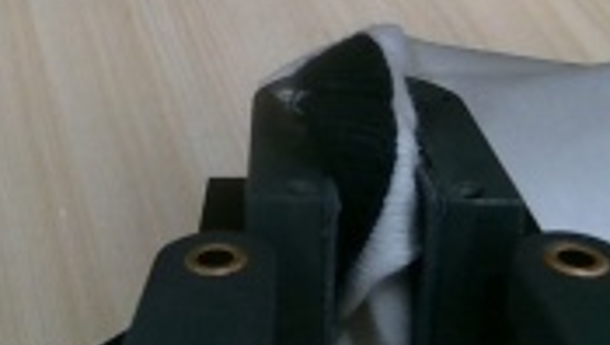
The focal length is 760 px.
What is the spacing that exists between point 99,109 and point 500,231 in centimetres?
14.5

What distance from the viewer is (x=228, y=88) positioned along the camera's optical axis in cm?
20.8

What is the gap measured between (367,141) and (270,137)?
0.01m

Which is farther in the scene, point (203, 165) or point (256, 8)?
point (256, 8)

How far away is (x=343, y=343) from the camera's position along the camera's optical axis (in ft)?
0.29

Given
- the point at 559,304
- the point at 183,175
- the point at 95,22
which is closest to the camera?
the point at 559,304

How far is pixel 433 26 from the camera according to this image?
0.22 metres

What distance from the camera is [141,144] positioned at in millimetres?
197

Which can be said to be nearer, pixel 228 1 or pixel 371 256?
pixel 371 256

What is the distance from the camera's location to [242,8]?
22.2cm

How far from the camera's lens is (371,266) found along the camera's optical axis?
0.279 feet

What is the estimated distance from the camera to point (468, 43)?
0.22m

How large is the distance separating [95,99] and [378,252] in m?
0.14

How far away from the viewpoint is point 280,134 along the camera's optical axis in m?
0.09

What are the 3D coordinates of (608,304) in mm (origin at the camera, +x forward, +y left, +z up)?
(67, -26, -11)

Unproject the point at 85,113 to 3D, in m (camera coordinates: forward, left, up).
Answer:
(0.200, 0.059, 0.016)

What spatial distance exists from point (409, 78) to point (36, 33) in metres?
0.14

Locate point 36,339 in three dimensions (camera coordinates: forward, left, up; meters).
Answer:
(0.172, 0.060, -0.037)

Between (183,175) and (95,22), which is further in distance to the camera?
(95,22)

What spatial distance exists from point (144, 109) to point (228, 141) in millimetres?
25

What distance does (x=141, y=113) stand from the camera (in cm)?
20.2

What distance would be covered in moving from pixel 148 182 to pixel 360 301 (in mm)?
116

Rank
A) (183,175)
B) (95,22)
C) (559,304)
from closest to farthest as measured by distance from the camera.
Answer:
(559,304) < (183,175) < (95,22)
